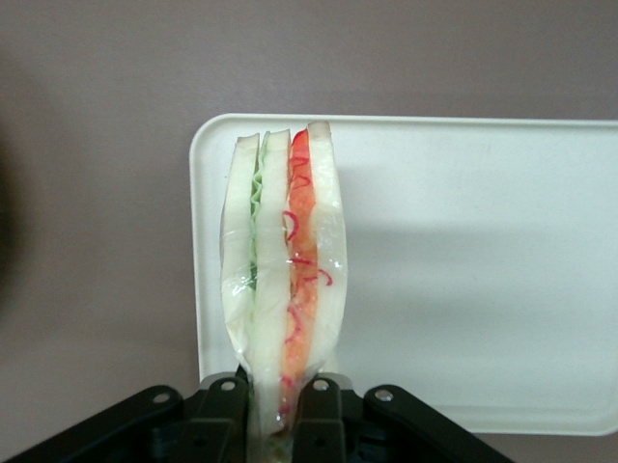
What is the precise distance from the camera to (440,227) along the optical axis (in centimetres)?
30.5

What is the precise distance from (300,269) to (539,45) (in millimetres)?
275

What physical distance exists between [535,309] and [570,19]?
0.23m

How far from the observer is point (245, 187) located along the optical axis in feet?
0.52

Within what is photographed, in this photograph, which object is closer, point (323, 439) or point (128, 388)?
point (323, 439)

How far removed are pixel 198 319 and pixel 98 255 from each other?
0.10 meters

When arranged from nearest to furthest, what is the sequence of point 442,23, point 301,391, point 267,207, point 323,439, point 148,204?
point 323,439, point 301,391, point 267,207, point 442,23, point 148,204

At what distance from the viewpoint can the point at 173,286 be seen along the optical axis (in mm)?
322

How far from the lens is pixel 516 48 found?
0.918 feet

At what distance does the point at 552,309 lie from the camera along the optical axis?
317 mm

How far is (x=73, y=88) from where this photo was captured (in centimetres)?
29.2

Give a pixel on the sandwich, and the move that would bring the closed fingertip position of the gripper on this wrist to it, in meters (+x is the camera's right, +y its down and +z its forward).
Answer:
(282,281), offset (0.002, -0.037, -0.032)

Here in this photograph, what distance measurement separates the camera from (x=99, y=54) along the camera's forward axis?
28.7 centimetres

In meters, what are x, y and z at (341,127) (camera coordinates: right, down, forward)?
(0.023, -0.085, 0.292)

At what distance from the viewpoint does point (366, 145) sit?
29.4 cm

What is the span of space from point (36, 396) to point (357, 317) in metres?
0.30

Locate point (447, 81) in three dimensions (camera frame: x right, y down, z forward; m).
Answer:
(0.104, -0.119, 0.285)

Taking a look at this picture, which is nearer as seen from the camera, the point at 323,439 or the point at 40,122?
the point at 323,439
